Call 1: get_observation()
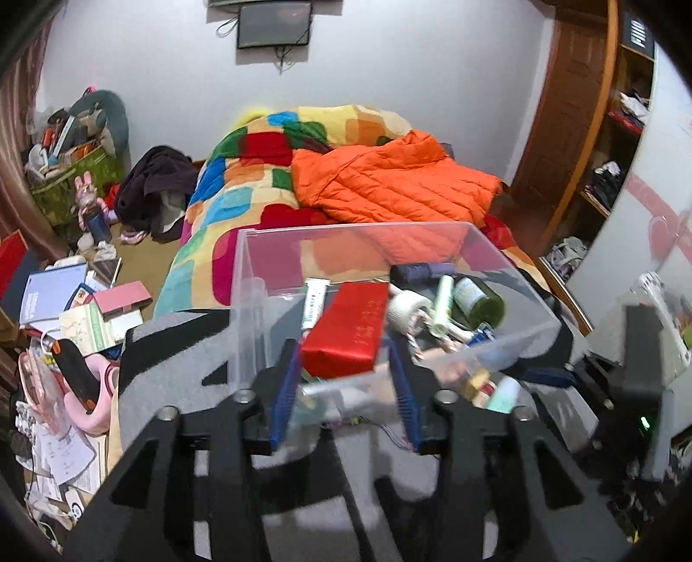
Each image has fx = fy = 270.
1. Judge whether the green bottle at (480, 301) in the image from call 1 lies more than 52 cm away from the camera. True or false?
false
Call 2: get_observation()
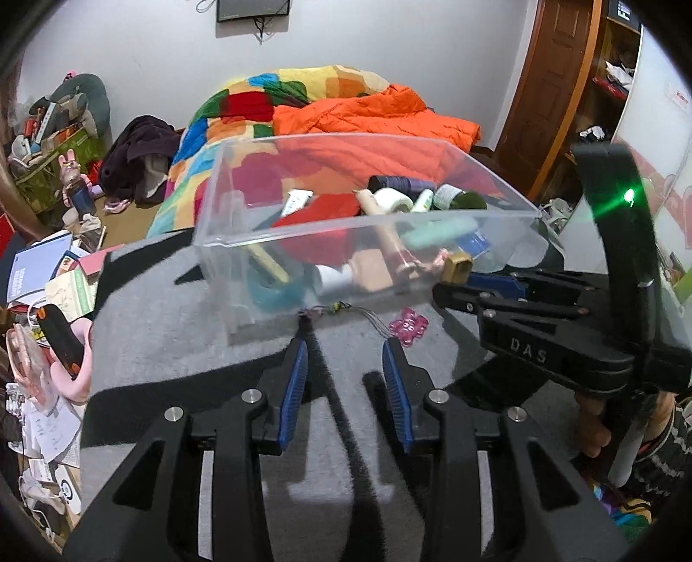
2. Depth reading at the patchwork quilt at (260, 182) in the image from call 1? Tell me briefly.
Around 60.3 cm.
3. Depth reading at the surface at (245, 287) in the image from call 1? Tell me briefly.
Around 19.5 cm.
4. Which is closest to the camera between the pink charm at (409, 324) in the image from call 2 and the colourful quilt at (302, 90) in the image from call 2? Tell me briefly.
The pink charm, by the look of it.
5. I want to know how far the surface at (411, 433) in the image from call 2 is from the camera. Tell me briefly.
Around 6.5 cm.
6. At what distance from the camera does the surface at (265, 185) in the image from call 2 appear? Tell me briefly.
Approximately 25.5 cm.
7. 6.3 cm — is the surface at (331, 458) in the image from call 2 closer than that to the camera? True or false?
false
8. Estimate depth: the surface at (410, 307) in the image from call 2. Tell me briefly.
The depth is 19.1 cm.
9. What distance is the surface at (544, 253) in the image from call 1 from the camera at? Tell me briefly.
The depth is 127.9 cm.
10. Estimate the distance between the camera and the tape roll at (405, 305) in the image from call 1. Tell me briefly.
I'd say 22.9 cm.
